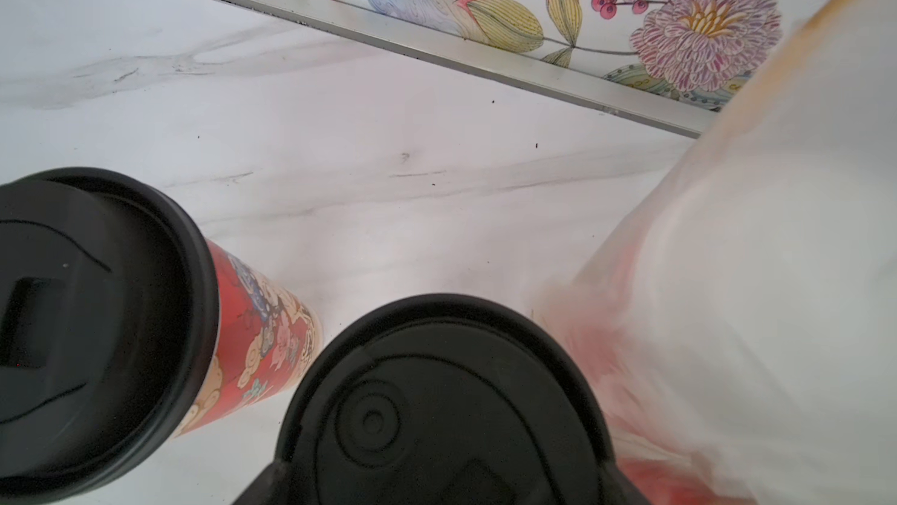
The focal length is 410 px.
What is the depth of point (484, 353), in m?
0.096
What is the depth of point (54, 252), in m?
0.105
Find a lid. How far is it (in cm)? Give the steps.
Position in the image: (446, 438)
Edge pixels: (291, 465), (598, 464)
Size in the image = sqrt((598 - 291)**2 + (465 - 464)**2) = 307 px
True size ~ 6.9 cm
Distance = focal length * true size / size in the image = 410 * 6.9 / 307 = 9.2 cm
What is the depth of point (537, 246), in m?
0.288
